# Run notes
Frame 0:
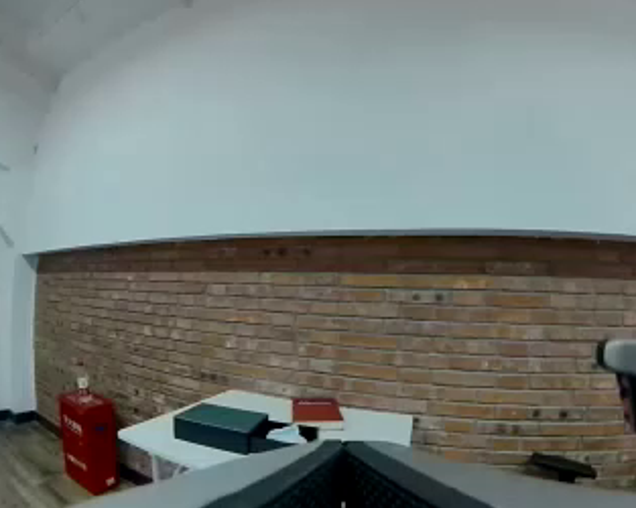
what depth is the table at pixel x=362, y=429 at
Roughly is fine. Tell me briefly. Depth: 90cm.
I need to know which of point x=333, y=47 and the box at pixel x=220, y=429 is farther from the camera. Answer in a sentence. Point x=333, y=47, it's more distant.
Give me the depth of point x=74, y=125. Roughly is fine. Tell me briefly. Close to 200cm.
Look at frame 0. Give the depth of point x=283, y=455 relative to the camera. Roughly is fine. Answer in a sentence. That's 8cm.
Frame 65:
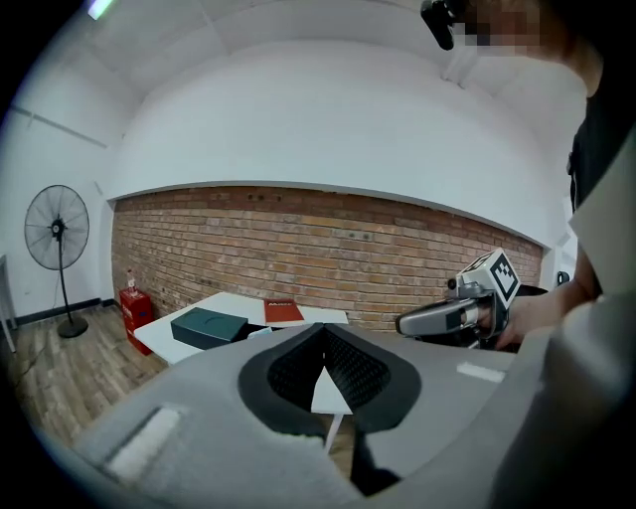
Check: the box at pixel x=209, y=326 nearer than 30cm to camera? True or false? False.
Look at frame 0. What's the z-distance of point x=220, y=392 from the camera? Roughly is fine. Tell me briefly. 132cm or so.
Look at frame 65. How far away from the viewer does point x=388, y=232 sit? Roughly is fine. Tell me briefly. About 84cm.
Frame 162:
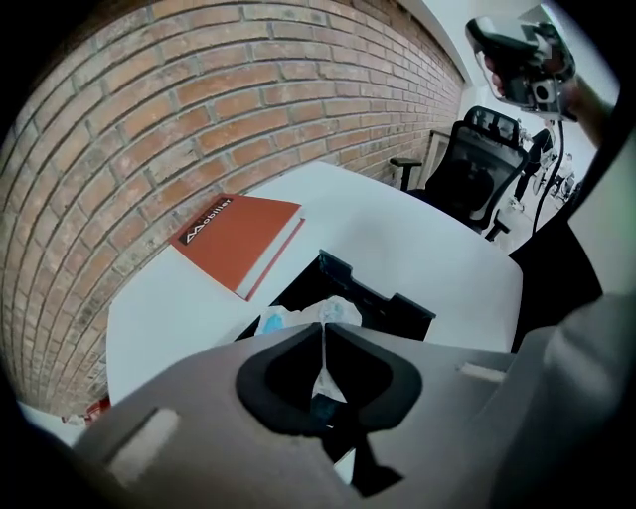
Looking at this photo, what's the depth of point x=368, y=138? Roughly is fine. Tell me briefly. Estimated at 55cm.
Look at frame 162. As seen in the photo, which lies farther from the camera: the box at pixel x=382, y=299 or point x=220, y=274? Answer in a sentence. That would be point x=220, y=274.
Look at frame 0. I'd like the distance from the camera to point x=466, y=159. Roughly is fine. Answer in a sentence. It's 99cm away.
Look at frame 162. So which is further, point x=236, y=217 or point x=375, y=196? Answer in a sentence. Point x=375, y=196 is further away.
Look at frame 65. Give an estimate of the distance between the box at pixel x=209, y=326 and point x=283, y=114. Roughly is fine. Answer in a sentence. It comes to 112cm.
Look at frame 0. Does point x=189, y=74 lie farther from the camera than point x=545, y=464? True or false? True.
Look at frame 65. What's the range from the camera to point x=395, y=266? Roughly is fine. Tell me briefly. Around 85cm.
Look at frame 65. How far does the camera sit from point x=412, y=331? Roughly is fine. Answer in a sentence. The camera is 15cm from point x=412, y=331.
